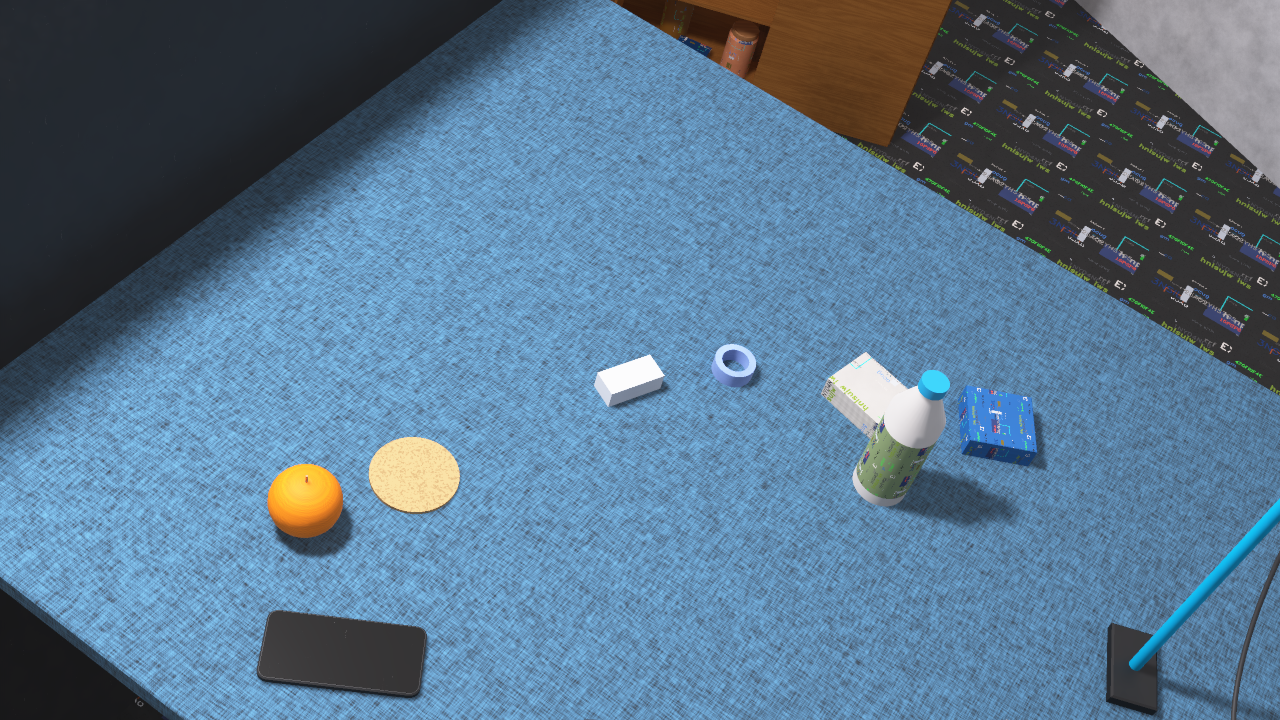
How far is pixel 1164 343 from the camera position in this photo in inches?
77.39

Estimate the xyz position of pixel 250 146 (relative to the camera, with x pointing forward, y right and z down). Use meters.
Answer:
(1.783, -0.446, -0.245)

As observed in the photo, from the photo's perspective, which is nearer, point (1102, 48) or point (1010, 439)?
point (1010, 439)

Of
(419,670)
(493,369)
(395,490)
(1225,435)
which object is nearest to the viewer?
(419,670)

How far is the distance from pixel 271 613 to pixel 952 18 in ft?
9.496

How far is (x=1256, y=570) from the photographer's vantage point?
176.5 centimetres

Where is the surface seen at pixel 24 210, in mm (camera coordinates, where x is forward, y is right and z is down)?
(1495, -591, -144)

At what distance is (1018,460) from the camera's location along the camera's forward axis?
1.787m

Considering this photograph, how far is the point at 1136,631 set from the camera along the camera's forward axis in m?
1.661

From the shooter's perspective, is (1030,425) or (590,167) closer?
(1030,425)

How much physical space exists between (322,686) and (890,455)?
0.631m

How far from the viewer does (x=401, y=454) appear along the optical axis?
5.357 feet

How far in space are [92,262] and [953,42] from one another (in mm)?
2677

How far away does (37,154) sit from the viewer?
1.464m

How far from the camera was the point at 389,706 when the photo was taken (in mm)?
1459

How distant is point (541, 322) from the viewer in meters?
1.788

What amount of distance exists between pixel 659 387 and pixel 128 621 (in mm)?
622
